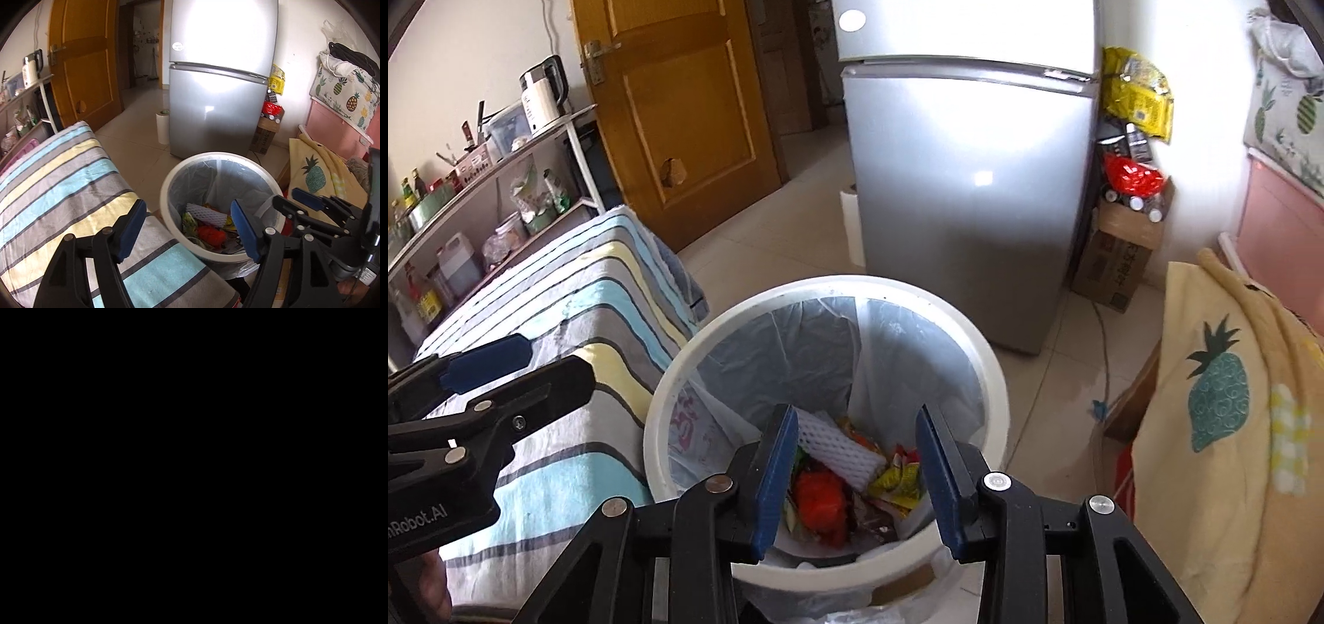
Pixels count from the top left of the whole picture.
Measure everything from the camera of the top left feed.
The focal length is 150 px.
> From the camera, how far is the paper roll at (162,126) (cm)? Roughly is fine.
roughly 102 cm
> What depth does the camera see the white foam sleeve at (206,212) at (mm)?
roughly 347 mm
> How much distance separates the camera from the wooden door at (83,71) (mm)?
roughly 841 mm
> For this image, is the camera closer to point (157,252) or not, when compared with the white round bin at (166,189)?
yes
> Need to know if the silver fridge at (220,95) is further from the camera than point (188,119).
no
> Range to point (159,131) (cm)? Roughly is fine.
roughly 107 cm
